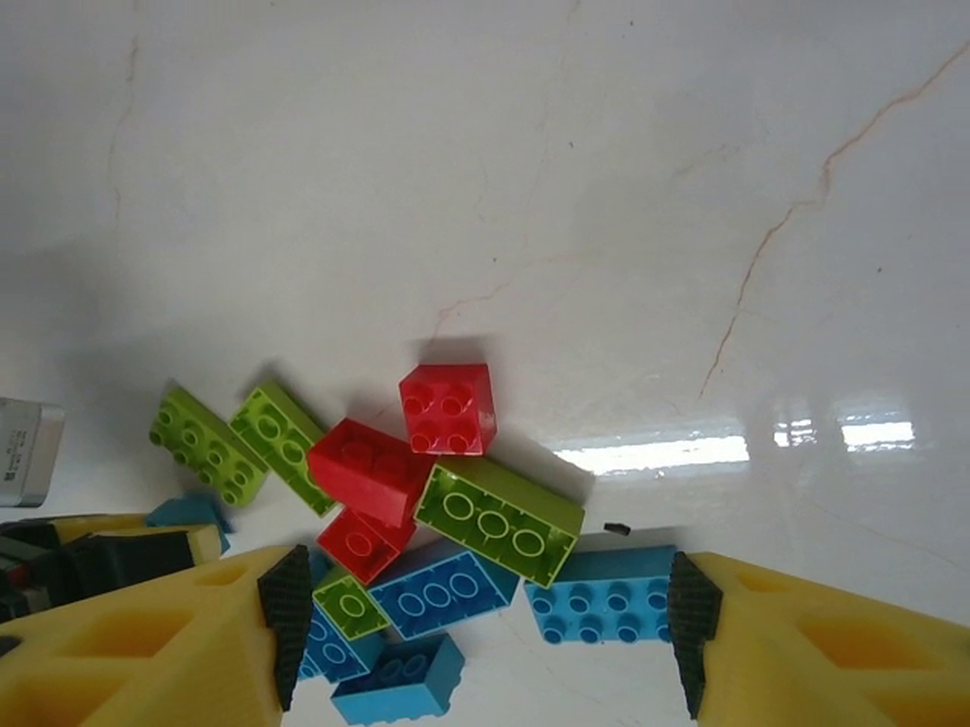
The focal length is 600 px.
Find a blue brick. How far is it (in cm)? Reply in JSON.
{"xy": [608, 597], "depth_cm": 23.6}
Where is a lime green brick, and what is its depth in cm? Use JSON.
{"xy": [200, 439], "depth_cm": 29.4}
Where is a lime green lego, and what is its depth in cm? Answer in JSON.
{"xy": [503, 515], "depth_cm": 23.9}
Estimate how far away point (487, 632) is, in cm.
29.5
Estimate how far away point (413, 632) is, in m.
0.28
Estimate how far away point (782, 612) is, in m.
0.07
